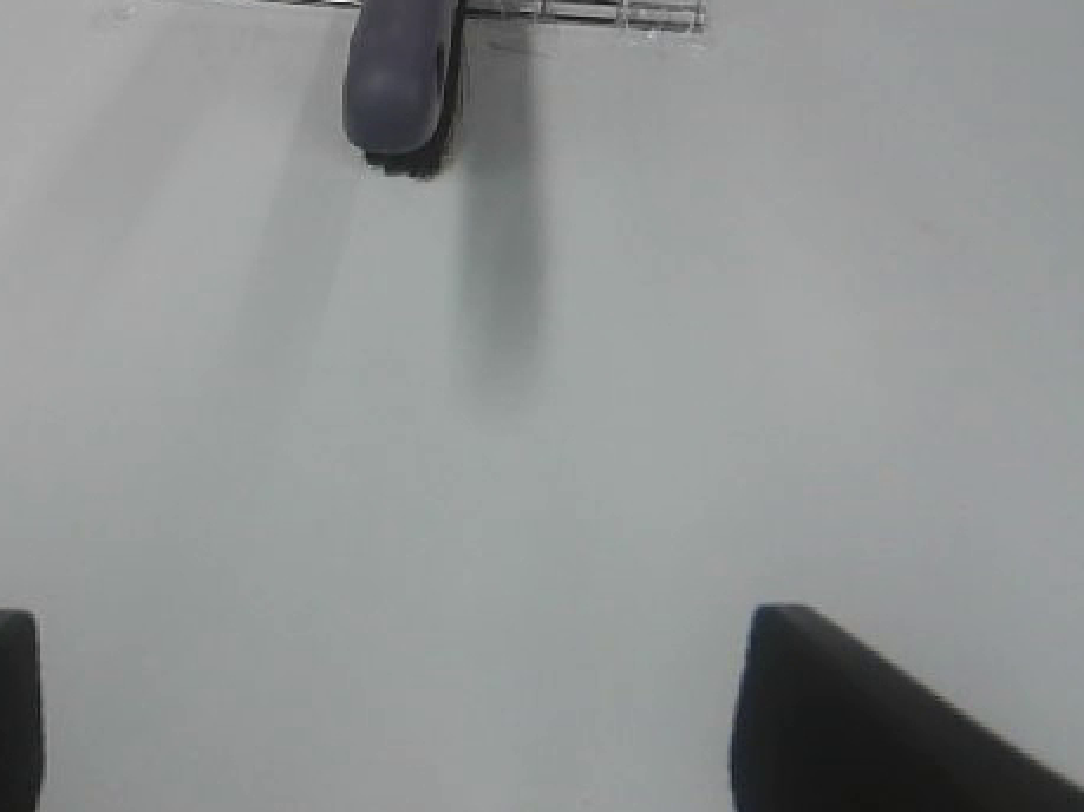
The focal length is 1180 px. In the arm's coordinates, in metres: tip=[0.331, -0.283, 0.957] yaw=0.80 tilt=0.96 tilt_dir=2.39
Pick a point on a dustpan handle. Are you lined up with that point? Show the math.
Dustpan handle: pixel (400, 46)
Spot straight below the gripper: below the image
Gap right in the image ≈ 0.005 m
Gap up in the image ≈ 0.233 m
Image right, in the arm's axes = (cos(yaw), sin(yaw)) = (cos(0.80), sin(0.80)) = (0.697, 0.717)
Image up, in the arm's axes = (-sin(yaw), cos(yaw)) = (-0.717, 0.697)
Move = gap right · image right + gap up · image up = 0.005 · (0.697, 0.717) + 0.233 · (-0.717, 0.697) = (-0.164, 0.166) m
Goal = tip + move = (0.331, -0.283) + (-0.164, 0.166) = (0.167, -0.117) m
Distance to move = √((-0.164)² + 0.166²) = 0.233 m
Lined up (within 0.02 m)? 0.233 ≥ 0.02, so no
